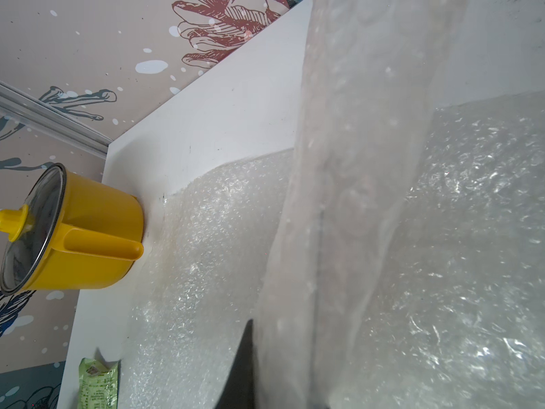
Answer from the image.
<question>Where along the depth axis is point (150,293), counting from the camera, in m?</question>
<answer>Maybe 0.333 m.</answer>
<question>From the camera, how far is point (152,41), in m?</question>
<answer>The depth is 0.411 m.</answer>
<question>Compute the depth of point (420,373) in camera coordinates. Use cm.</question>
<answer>Its depth is about 16.1 cm.</answer>
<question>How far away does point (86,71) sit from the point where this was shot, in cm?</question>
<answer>It's 44.2 cm away.</answer>
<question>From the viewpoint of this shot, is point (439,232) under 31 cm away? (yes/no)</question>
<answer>yes</answer>
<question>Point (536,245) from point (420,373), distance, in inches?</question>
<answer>It's about 4.3 in.</answer>
